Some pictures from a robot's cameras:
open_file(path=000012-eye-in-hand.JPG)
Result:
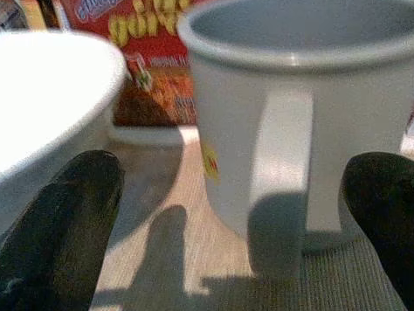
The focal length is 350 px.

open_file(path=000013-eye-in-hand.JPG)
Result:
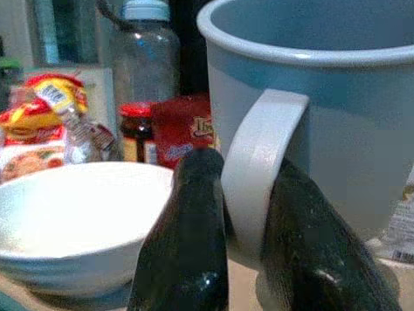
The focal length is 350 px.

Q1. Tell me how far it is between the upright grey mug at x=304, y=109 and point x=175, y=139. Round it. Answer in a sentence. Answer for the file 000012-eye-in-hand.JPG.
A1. The upright grey mug at x=304, y=109 and point x=175, y=139 sit about 12 cm from each other.

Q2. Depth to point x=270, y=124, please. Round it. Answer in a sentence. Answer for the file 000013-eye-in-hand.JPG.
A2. Point x=270, y=124 lies at roughly 8 cm from the camera.

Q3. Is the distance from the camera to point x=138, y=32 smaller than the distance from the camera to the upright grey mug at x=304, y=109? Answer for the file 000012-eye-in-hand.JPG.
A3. no

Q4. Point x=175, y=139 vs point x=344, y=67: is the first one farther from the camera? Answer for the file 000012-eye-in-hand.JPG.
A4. yes

